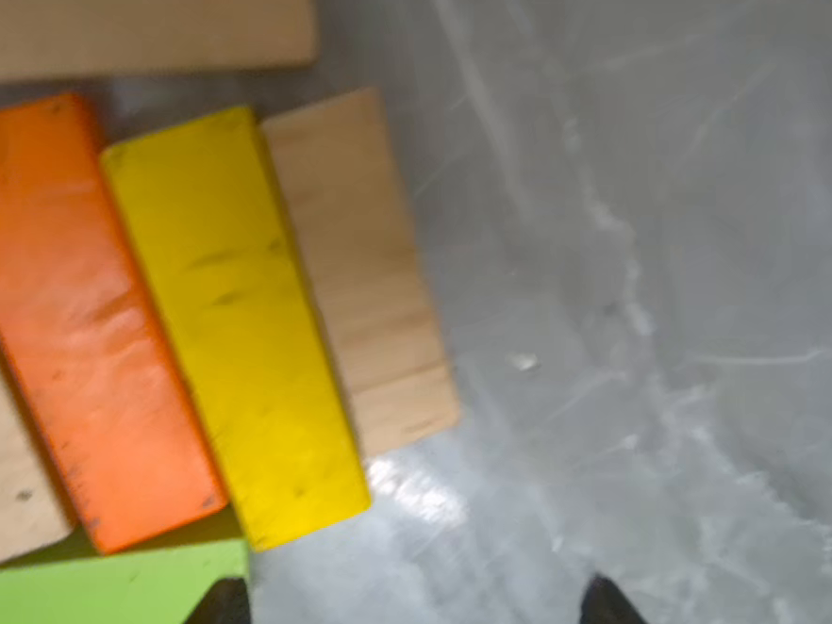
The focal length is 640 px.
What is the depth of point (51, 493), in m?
0.135
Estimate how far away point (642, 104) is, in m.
0.157
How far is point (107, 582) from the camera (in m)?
0.143
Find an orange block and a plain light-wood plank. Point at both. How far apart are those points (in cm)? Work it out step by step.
Orange block: pixel (21, 194), depth ≈ 12.1 cm
Plain light-wood plank: pixel (329, 139), depth ≈ 13.0 cm
Gap across the image ≈ 5.9 cm
Depth gap = 13.0 - 12.1 = 0.9 cm
Total distance = √(gap across the image² + depth gap²) = √(5.9² + 0.9²) = 6.0 cm
